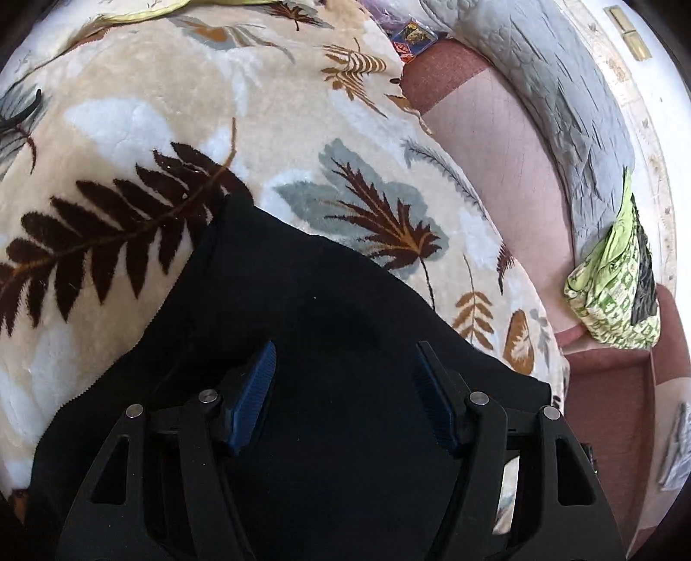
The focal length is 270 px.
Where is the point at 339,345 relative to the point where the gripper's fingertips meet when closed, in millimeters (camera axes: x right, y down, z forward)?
(-1, -3, 2)

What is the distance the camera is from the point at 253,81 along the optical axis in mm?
139

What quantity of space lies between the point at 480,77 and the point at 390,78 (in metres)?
0.166

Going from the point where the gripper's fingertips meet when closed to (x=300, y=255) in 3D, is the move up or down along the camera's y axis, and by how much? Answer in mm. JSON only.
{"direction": "up", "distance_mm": 49}

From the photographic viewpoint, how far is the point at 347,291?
14.4 cm

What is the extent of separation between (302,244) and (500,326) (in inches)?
10.92

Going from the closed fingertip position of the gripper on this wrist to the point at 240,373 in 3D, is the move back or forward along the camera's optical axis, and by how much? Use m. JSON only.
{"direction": "back", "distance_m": 0.045}

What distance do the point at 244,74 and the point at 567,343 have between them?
0.865 meters

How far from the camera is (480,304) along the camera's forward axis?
0.264 m

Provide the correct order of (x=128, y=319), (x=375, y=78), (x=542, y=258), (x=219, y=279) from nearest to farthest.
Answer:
(x=128, y=319), (x=219, y=279), (x=375, y=78), (x=542, y=258)

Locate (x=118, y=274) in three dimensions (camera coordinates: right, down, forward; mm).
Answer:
(-91, -3, 80)

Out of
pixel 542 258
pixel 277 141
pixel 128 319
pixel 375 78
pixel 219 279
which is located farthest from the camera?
pixel 542 258

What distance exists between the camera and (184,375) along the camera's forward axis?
8.7cm

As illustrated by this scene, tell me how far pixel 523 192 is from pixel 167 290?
1.735 ft

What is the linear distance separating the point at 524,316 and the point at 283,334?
0.412m

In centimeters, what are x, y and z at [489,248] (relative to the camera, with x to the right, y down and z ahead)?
(20.7, -4.8, 33.3)

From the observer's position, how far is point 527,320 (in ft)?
1.223

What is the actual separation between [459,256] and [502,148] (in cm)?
28.1

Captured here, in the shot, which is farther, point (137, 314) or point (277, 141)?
point (277, 141)

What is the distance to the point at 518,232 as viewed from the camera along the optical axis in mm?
432

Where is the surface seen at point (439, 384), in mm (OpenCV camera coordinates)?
(35, 37, 86)

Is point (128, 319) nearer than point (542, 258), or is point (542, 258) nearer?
point (128, 319)

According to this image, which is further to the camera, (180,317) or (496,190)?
(496,190)

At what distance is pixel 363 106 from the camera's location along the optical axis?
23.8cm

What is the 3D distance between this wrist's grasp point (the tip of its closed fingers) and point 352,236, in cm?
7.4

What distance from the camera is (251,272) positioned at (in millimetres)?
117

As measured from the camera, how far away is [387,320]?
0.152m
